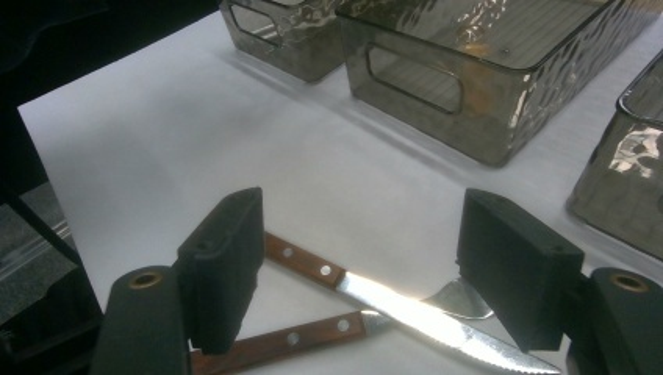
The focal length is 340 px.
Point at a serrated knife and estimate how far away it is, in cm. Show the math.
Pixel: (449, 333)
Edge pixels: (402, 323), (415, 298)
Apparent size = √((415 - 402)² + (323 - 298)²) = 28 px
Real size ≈ 1.5 cm
Depth = focal length × real size / apparent size = 340 × 1.5 / 28 = 18.2 cm
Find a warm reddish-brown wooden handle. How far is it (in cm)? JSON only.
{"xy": [272, 347], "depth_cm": 17.2}
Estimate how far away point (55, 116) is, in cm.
38.2
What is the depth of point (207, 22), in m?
0.47
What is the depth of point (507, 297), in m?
0.08
